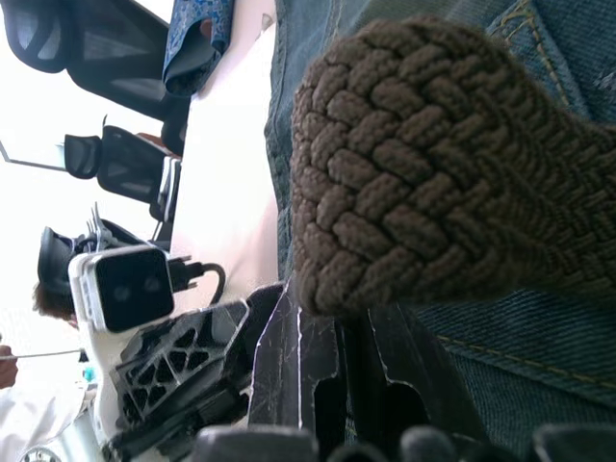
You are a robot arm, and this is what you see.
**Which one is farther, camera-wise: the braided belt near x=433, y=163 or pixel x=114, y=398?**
pixel x=114, y=398

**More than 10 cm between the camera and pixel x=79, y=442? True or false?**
true

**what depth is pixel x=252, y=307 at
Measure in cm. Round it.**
12 cm

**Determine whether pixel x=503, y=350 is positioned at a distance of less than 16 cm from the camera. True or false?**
true

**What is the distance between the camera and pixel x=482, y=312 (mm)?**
108 mm

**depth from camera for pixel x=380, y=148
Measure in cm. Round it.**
6 cm

